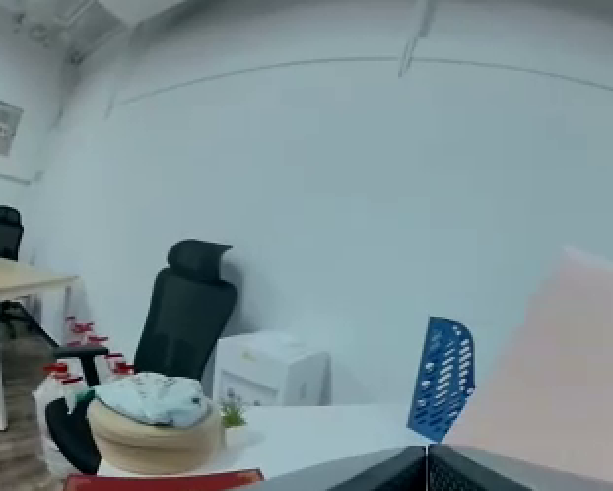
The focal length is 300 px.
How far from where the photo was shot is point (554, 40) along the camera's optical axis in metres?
0.930

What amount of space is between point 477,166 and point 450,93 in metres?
0.367

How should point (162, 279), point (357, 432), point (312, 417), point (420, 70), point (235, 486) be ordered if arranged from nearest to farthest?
point (235, 486) → point (357, 432) → point (312, 417) → point (420, 70) → point (162, 279)

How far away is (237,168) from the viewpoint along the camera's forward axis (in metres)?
1.594

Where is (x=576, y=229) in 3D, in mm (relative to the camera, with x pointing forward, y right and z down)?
(770, 928, -96)

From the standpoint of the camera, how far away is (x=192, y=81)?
6.565 feet

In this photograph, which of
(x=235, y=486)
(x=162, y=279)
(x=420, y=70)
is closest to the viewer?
(x=235, y=486)

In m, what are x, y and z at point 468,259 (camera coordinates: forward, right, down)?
(0.959, 0.566, 0.038)

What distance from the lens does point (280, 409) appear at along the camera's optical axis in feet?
2.415

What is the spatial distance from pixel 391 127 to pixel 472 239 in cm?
59.4

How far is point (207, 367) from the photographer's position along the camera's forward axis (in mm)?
1254

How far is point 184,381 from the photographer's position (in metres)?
0.491

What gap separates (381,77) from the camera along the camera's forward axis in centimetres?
129.4

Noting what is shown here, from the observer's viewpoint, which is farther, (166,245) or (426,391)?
(166,245)

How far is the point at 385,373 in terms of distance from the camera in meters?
1.039

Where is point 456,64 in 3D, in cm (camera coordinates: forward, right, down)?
(113.0, 58.0, -83.2)

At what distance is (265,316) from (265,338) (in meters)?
0.233

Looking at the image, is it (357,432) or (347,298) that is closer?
(357,432)

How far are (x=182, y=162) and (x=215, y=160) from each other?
0.288 meters

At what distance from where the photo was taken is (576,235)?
766 millimetres

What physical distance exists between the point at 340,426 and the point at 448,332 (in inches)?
14.75

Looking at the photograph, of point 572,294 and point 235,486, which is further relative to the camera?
point 235,486

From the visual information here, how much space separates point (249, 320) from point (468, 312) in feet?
3.129
